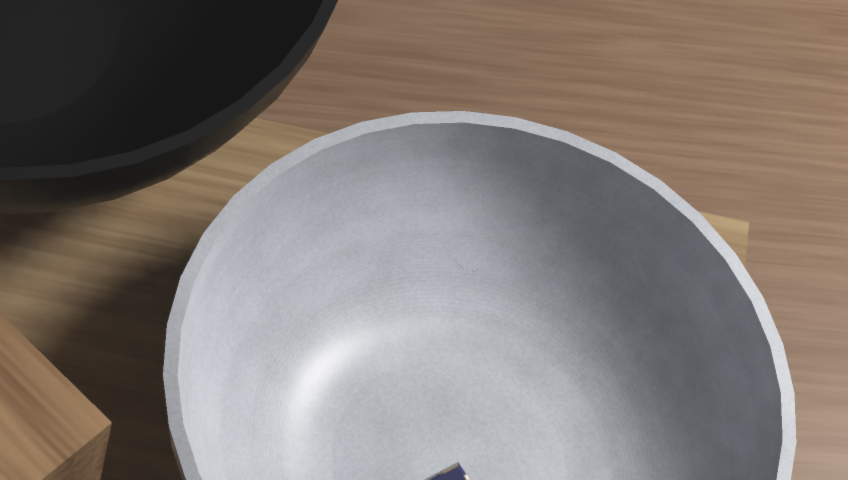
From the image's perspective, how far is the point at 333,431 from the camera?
659 millimetres

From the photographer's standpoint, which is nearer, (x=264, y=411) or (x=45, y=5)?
(x=264, y=411)

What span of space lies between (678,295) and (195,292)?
0.363 ft

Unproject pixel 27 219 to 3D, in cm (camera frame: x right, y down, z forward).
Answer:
(-9.0, -0.5, 67.6)

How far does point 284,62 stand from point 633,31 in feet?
0.41

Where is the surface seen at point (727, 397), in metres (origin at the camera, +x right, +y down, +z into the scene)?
(0.066, 0.035, 0.656)

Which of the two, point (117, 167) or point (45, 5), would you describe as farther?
point (45, 5)

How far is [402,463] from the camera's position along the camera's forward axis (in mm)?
658

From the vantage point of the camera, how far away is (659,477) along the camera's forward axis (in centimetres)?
66.0

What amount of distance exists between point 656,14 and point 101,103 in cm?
14.2

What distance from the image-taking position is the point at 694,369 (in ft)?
2.18

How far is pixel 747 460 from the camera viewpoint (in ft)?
2.12

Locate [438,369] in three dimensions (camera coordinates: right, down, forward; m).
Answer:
(0.003, 0.029, 0.671)

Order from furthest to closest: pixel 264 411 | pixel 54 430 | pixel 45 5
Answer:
pixel 45 5 > pixel 264 411 > pixel 54 430

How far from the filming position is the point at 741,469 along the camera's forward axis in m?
0.65

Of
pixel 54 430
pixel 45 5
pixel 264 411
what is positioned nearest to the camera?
pixel 54 430

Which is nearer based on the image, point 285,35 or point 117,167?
point 117,167

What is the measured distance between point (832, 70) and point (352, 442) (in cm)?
16.5

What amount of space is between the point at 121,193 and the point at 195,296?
2.8 cm

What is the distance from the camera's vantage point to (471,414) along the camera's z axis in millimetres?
667

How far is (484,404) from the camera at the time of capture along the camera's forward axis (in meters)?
0.67

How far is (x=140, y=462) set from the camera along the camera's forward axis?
2.137 ft

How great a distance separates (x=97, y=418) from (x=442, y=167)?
11.5 cm
